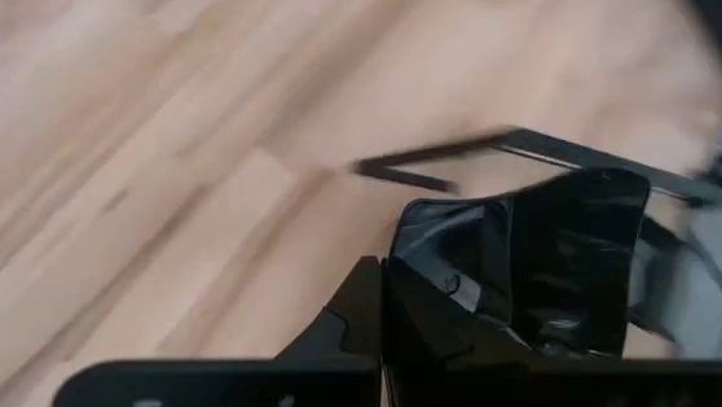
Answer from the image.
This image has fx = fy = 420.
**Question:** Who is nearer to the camera, the spot at pixel x=657, y=123 or the spot at pixel x=501, y=170?
**Answer:** spot at pixel x=501, y=170

**Question:** Who is nearer to the camera, the spot at pixel x=317, y=61 or the spot at pixel x=695, y=68?
**Answer:** spot at pixel x=317, y=61

**Question:** Who is nearer to the camera, the spot at pixel x=128, y=170 or the spot at pixel x=340, y=152?
**Answer:** spot at pixel x=128, y=170

**Question:** Let me know the depth of the spot at pixel x=447, y=309. Use cm. Leave out the unit.
**Answer:** 7.4

